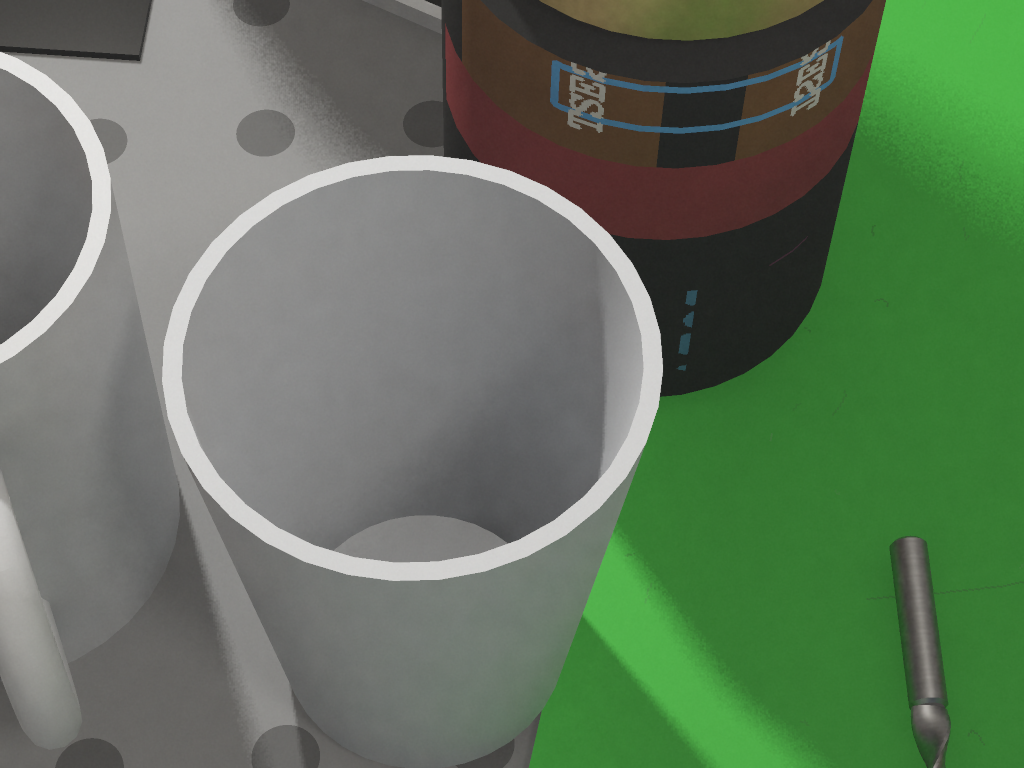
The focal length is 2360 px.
Length of the straight line joining the cup at (x=415, y=438) and the spot at pixel (x=836, y=260)?
=> Roughly 11 cm in a straight line.
What depth would a depth sensor at the camera report for the cup at (x=415, y=438)?
=> It's roughly 44 cm from the lens.
Tell me the distance between the camera and the spot at pixel (x=419, y=554).
=> It's roughly 46 cm from the lens.
